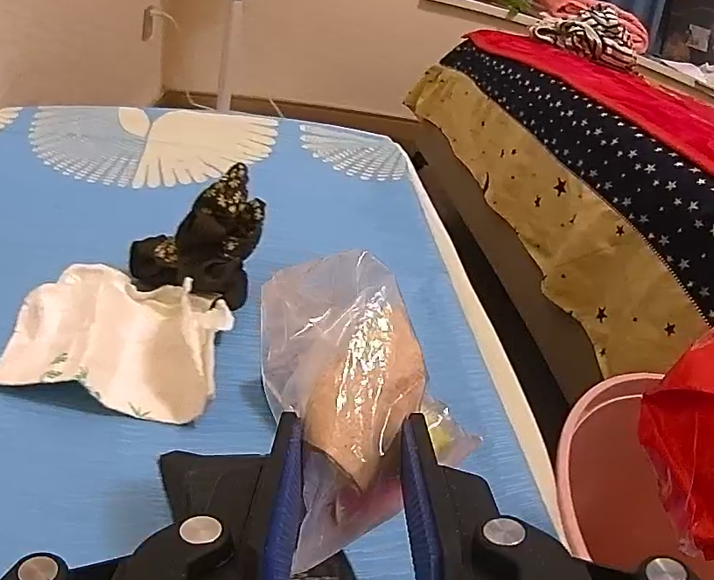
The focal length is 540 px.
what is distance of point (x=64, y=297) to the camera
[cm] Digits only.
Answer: 26.9
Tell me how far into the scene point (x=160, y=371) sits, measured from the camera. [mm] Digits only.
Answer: 258
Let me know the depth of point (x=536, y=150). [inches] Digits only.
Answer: 28.8
